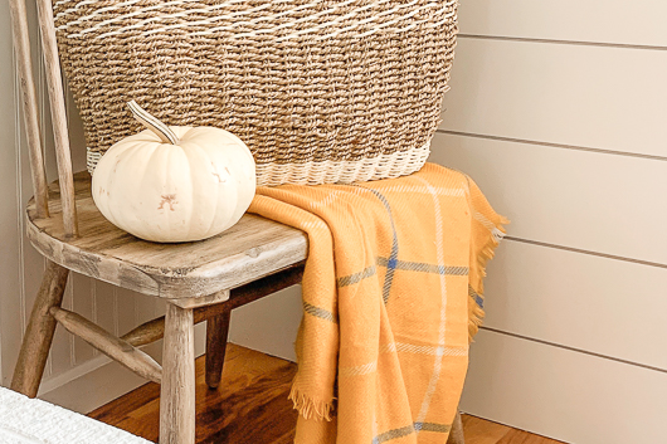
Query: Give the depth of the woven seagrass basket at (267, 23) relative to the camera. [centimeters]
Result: About 158.6 cm.
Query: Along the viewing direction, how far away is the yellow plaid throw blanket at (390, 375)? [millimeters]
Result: About 1599 mm.
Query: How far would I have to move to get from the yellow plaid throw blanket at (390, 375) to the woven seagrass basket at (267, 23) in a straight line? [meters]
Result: About 0.402 m.
